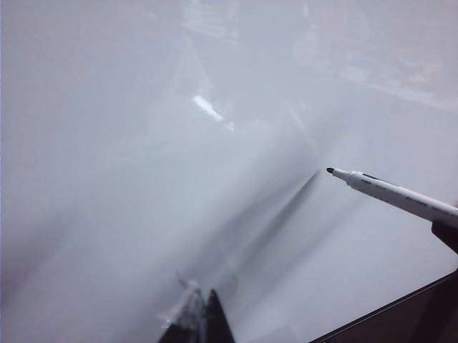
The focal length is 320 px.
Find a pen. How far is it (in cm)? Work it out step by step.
Location: (393, 195)
Endpoints: (389, 204), (396, 186)
Size in the image = √((396 - 389)² + (204 - 186)²) = 19 px
True size ≈ 1.4 cm
Distance = focal length × true size / size in the image = 320 × 1.4 / 19 = 23.6 cm
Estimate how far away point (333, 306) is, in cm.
42.8
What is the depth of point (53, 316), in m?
0.257
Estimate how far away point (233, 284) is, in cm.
32.6
